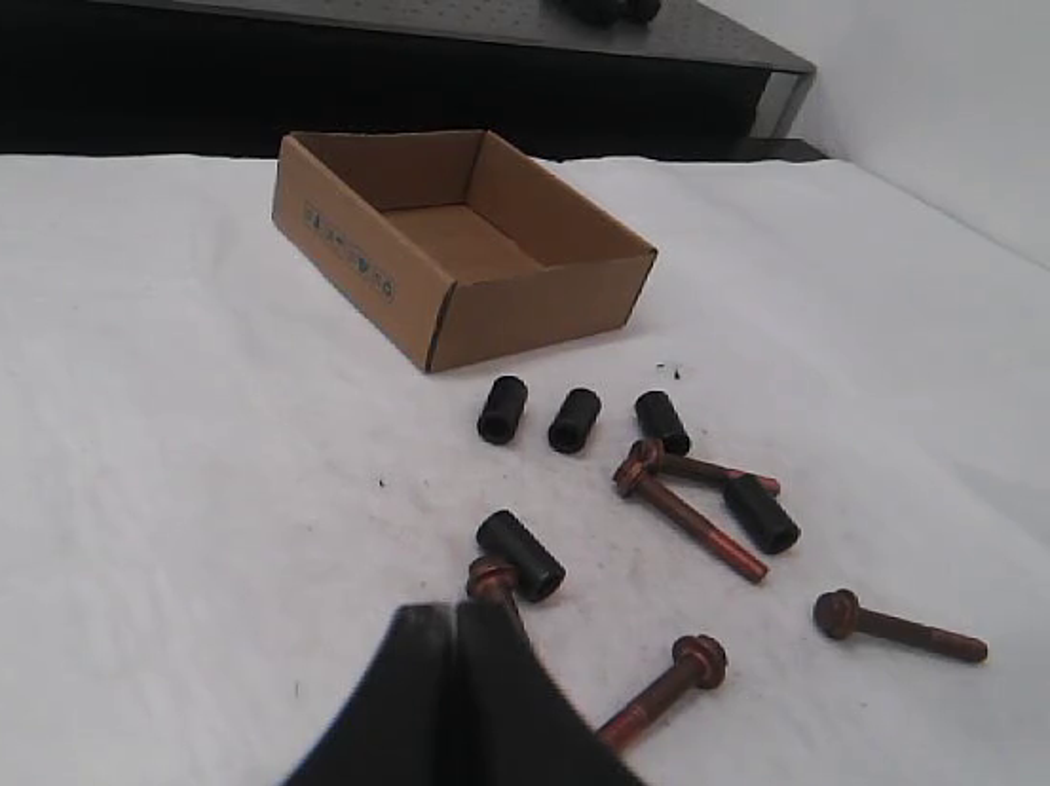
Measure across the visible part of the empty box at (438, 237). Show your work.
True size ≈ 18.8 cm
Edges: (291, 134), (580, 337)
Apparent size = √((580 − 291)² + (337 − 134)²) = 353 px
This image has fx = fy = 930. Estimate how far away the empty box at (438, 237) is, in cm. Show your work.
Distance from the camera = focal length × true size / apparent size = 930 × 18.8 / 353 = 49.5 cm
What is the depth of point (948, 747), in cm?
33.7
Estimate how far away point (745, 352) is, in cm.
53.7
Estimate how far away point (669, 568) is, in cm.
37.4
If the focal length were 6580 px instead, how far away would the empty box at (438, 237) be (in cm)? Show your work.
Distance from the camera = focal length × true size / apparent size = 6580 × 18.8 / 353 = 350.4 cm
